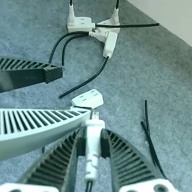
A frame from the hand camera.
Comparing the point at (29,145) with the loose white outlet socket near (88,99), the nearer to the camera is the point at (29,145).
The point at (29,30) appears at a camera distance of 0.365 m.
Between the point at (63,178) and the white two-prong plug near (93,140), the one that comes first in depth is the point at (63,178).
